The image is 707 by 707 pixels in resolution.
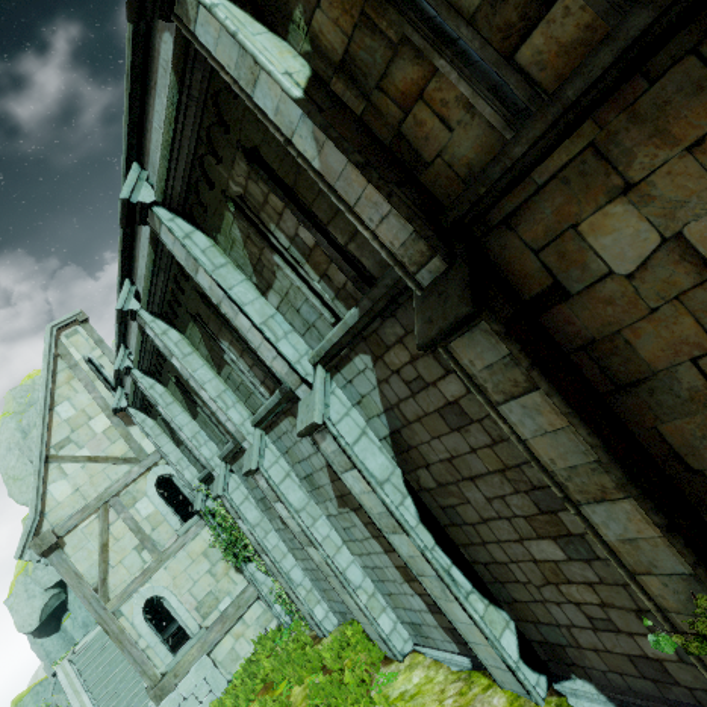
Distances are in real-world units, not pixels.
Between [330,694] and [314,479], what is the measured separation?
4.34 m

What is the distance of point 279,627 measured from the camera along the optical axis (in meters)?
16.3

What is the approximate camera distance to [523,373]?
430 cm

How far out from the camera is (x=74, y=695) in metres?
19.0

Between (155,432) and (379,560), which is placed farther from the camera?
(155,432)

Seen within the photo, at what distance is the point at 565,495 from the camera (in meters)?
4.67

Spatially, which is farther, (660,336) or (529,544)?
(529,544)

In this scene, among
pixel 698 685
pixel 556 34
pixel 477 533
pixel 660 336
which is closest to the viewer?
pixel 556 34

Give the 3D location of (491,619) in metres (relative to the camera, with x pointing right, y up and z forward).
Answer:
(1.92, -3.74, 7.15)

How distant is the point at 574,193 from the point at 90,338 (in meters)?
18.0

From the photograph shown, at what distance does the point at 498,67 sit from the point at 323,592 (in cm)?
1279

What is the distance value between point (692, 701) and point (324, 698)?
7348mm

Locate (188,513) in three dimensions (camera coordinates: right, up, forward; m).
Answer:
(-8.31, -7.97, 24.20)

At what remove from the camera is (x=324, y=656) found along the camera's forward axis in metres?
11.5

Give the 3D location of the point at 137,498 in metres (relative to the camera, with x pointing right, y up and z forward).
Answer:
(-7.40, -4.91, 16.34)

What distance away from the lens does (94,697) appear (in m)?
19.0

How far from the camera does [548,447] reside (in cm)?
453

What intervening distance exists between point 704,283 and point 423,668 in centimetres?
883

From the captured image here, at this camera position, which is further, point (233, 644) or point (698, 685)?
point (233, 644)

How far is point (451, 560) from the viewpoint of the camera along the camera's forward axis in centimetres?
724

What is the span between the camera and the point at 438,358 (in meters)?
5.69

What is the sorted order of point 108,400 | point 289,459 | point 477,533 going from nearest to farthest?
point 477,533 < point 289,459 < point 108,400

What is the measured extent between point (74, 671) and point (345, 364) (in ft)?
70.6
